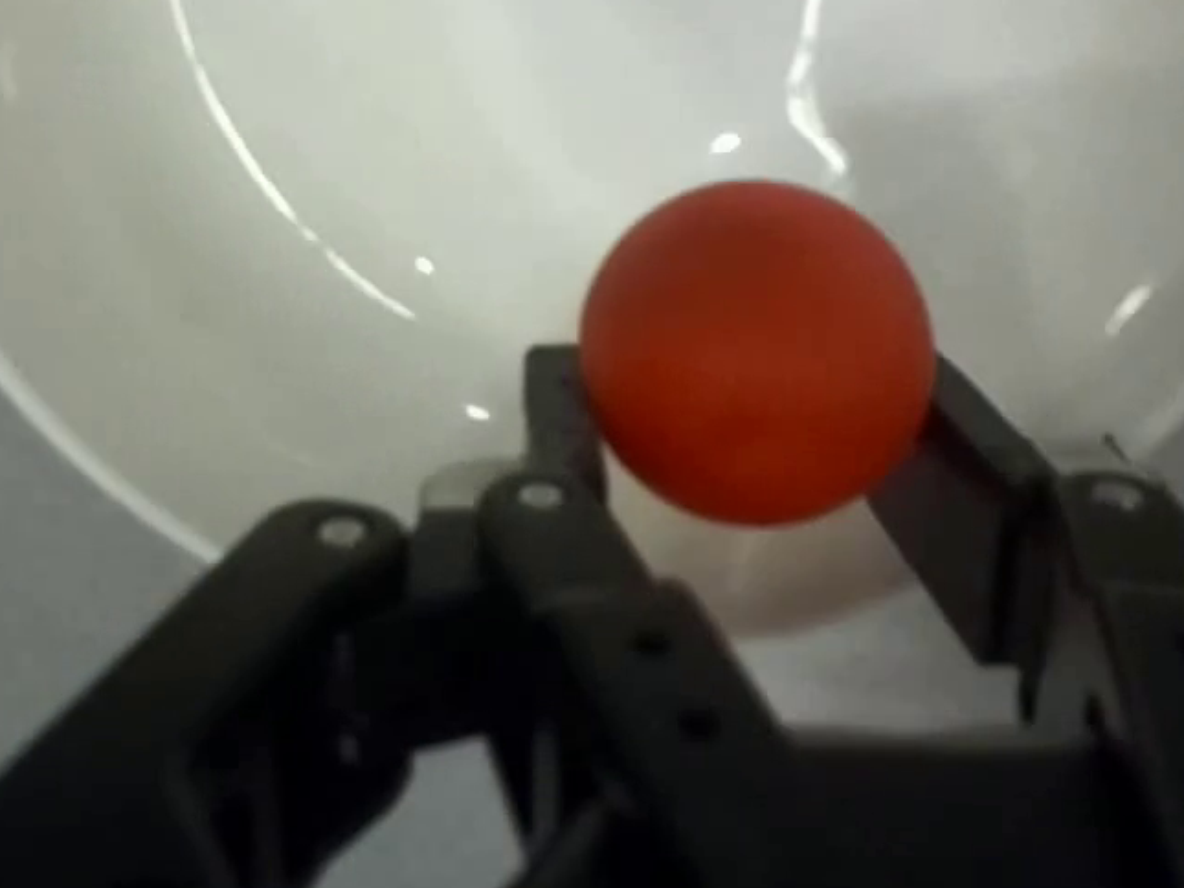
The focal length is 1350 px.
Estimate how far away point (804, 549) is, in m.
0.176
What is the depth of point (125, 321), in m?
0.189
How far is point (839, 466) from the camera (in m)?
0.142
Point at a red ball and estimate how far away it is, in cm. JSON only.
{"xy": [755, 316], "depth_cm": 14.1}
